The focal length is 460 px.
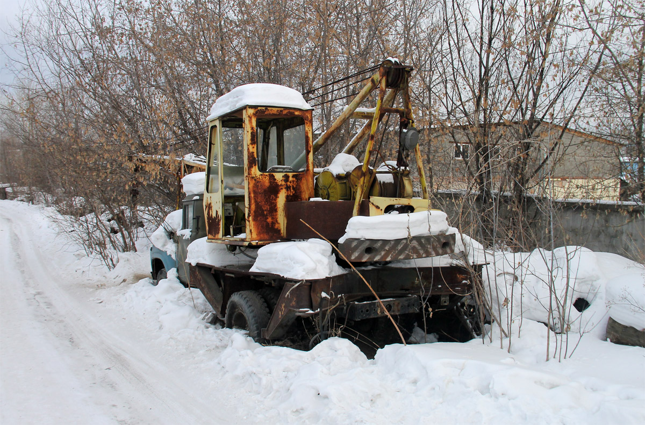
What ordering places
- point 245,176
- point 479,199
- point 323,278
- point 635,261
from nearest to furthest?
point 323,278 → point 245,176 → point 635,261 → point 479,199

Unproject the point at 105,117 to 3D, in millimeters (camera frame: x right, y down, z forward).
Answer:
(-5516, -2413, 11750)

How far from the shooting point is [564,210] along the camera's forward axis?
32.0 ft

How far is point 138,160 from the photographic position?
34.1 feet

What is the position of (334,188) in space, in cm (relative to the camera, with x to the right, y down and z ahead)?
(14, -27, 518)

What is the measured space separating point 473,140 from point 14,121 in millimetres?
16115

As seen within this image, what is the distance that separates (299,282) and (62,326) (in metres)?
4.12

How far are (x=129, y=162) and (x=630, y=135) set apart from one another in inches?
413

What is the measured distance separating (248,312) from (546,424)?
10.9 ft

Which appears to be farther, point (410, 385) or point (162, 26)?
point (162, 26)

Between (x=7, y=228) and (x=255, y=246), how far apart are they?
1765cm

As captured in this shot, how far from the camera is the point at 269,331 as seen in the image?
4836mm

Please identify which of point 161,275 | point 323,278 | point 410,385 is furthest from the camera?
point 161,275

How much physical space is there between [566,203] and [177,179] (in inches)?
316

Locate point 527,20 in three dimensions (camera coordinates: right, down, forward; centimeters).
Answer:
(410, -384, 927)

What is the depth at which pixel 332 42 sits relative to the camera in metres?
10.7

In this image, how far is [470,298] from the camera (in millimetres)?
5363

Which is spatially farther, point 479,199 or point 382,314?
point 479,199

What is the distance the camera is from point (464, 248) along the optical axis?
4.79m

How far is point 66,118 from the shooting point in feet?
40.2

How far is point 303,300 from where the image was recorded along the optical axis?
14.4 ft

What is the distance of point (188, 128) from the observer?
456 inches
